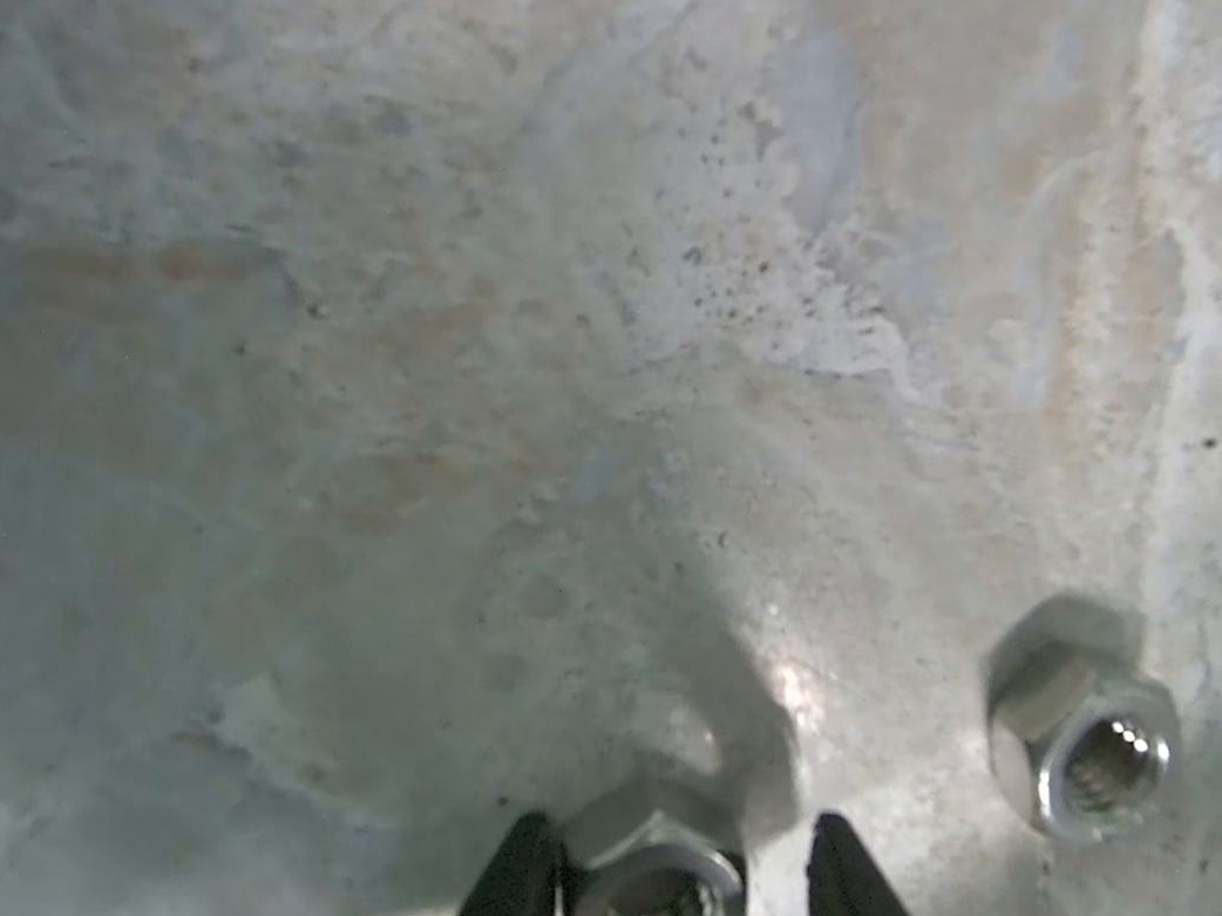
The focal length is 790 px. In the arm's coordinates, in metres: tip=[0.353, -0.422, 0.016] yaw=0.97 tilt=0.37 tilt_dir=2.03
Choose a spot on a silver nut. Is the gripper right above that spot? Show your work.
Silver nut: pixel (653, 856)
Spot straight below the gripper: (676, 854)
Offset right in the picture ≈ -0.003 m
Offset up in the picture ≈ 0.003 m
Picture right, in the arm's axes = (cos(yaw), sin(yaw)) = (cos(0.97), sin(0.97)) = (0.565, 0.825)
Picture up, in the arm's axes = (-sin(yaw), cos(yaw)) = (-0.825, 0.565)
Move = offset right × picture right + offset up × picture up = -0.003 × (0.565, 0.825) + 0.003 × (-0.825, 0.565) = (-0.004, -0.001) m
New position = tip + move = (0.353, -0.422) + (-0.004, -0.001) = (0.349, -0.423) m
Distance to move = √((-0.004)² + (-0.001)²) = 0.004 m
Lined up (within 0.02 m)? 0.004 < 0.02, so yes
